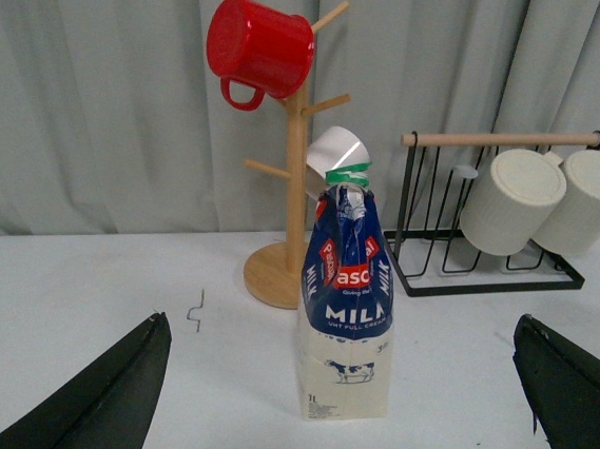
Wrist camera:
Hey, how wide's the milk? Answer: approx. 6.9 centimetres
